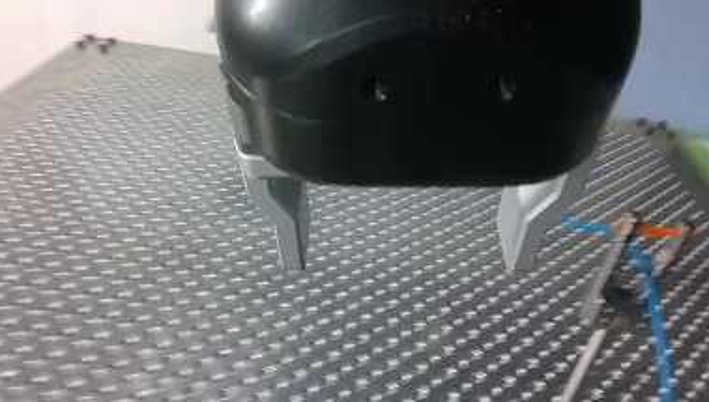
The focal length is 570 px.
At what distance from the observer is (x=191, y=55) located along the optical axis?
79.8 cm

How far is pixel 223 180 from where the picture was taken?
54.4 centimetres

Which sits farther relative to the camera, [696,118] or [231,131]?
[696,118]

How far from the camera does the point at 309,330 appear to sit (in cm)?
39.9

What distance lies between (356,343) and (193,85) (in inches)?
17.79

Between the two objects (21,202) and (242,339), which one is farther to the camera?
(21,202)

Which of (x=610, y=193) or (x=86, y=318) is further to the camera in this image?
(x=610, y=193)

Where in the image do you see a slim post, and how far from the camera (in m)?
[607, 283], 0.269 m

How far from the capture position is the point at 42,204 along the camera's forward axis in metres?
0.478

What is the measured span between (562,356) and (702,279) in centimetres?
19.4

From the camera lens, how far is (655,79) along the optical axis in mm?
846

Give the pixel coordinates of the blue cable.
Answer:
[657,313]

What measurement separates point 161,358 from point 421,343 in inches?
6.85

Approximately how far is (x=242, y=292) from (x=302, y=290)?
0.044 meters

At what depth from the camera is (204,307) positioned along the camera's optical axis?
405mm

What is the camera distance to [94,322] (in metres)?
0.381

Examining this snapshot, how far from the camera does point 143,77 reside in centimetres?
71.3

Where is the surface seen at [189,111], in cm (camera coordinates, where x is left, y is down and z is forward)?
(18.6, -10.1, 65.5)

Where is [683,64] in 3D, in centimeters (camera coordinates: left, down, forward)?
(-48.1, -19.9, 83.4)
